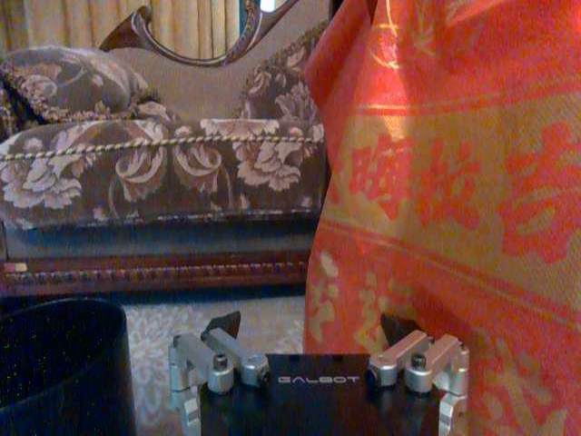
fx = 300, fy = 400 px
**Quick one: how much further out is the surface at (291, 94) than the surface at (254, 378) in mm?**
1297 millimeters.

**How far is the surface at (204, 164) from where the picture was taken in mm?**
832 millimeters.

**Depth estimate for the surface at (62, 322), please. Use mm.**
506 millimeters.

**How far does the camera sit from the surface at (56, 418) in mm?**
352 millimeters.

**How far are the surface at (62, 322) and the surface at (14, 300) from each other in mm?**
641 millimeters.

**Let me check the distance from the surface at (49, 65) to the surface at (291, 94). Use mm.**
919 millimeters.

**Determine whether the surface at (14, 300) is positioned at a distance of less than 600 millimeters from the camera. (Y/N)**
N.

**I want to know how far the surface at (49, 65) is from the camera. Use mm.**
886 millimeters.

